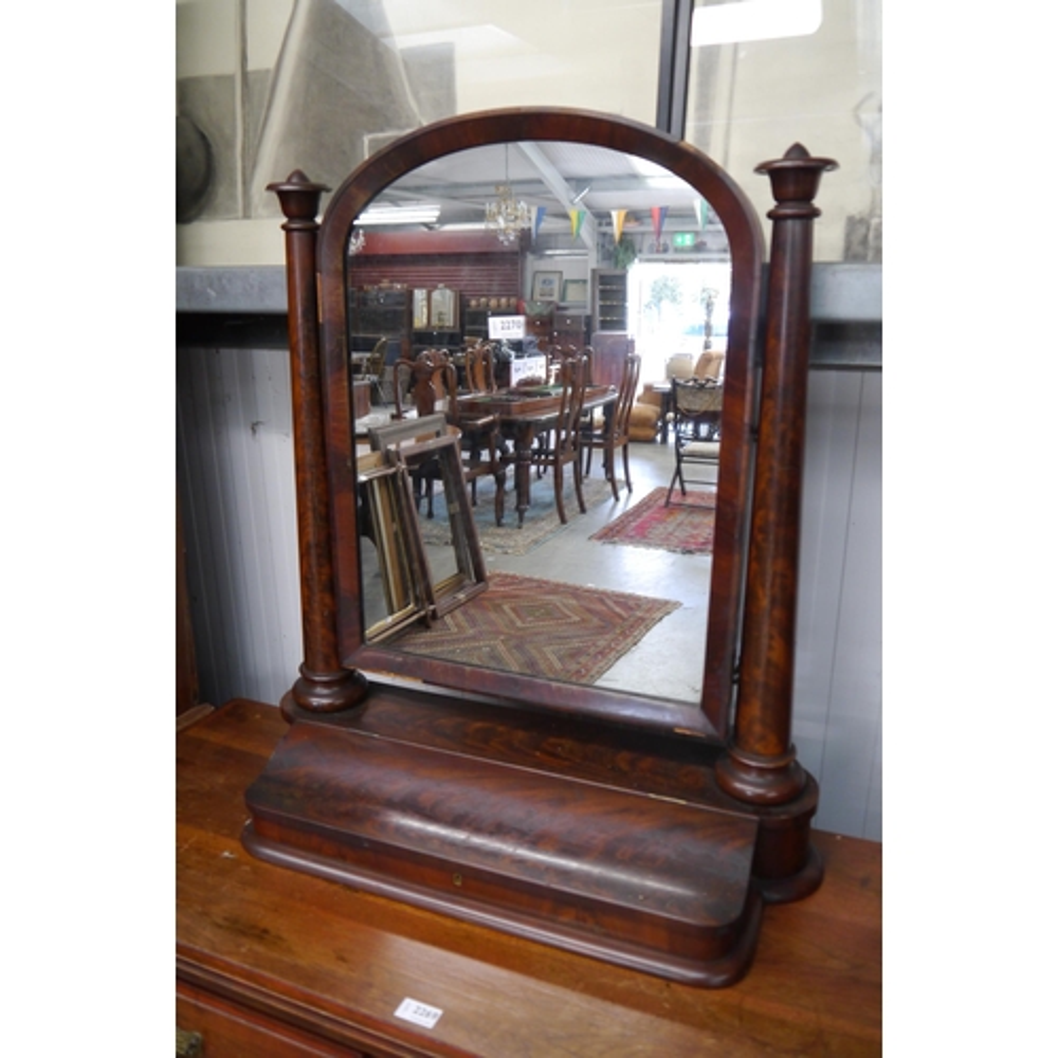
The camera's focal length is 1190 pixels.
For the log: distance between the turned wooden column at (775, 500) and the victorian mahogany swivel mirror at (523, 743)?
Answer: The distance separating the turned wooden column at (775, 500) and the victorian mahogany swivel mirror at (523, 743) is roughly 15 inches.
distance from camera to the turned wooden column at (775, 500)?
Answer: From the viewpoint of this photo, the turned wooden column at (775, 500) is 43 inches away.
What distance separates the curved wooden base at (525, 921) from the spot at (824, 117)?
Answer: The distance of the curved wooden base at (525, 921) from the spot at (824, 117) is about 33 inches.
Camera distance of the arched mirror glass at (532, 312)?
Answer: Relative to the camera, the arched mirror glass at (532, 312) sits at a depth of 47 inches.
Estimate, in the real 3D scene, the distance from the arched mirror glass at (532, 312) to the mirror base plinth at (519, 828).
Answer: Measured in 3D, the distance from the arched mirror glass at (532, 312) to the mirror base plinth at (519, 828) is 20 inches.
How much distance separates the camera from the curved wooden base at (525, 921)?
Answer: The curved wooden base at (525, 921) has a depth from the camera of 45 inches.
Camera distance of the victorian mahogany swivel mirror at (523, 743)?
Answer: The victorian mahogany swivel mirror at (523, 743) lies at roughly 49 inches from the camera.
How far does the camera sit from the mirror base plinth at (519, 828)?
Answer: As far as I can tell, the mirror base plinth at (519, 828) is 46 inches from the camera.
